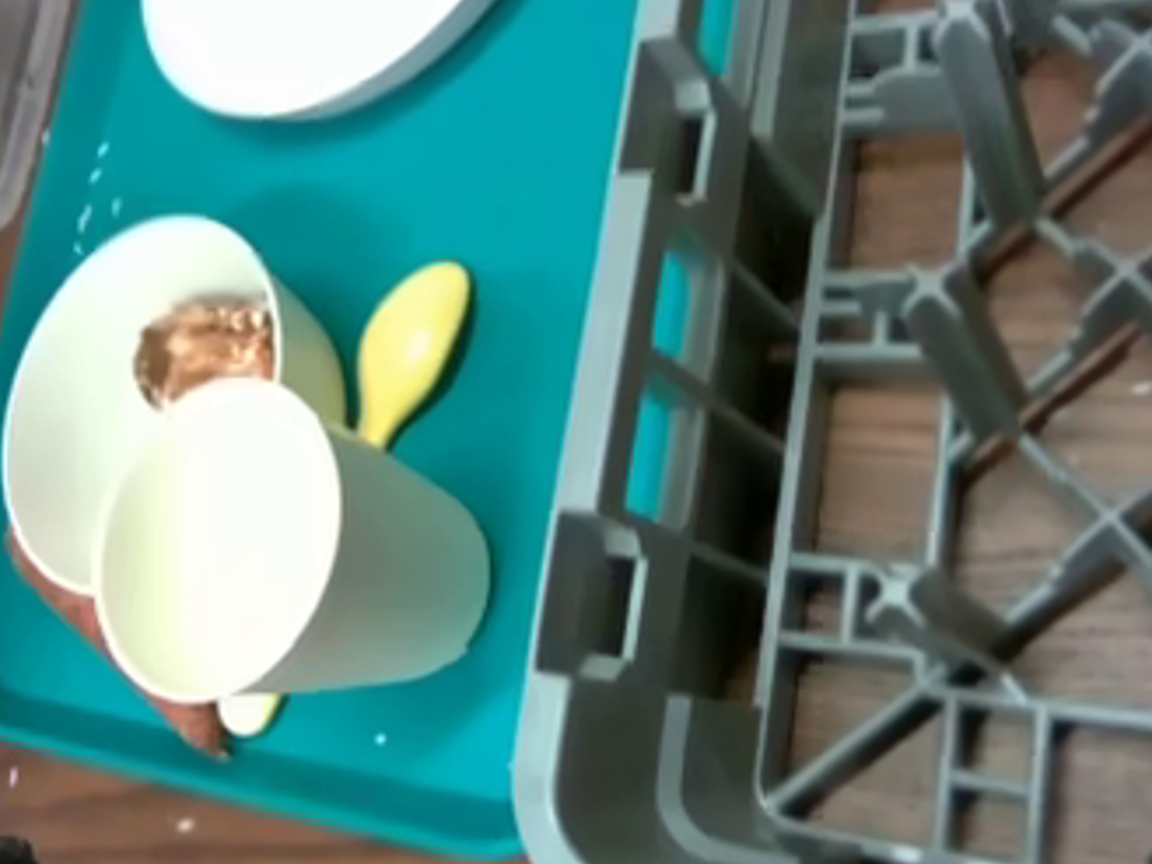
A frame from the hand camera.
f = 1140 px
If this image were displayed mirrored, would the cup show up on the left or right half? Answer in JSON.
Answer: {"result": "right"}
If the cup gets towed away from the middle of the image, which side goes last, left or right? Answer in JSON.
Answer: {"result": "right"}
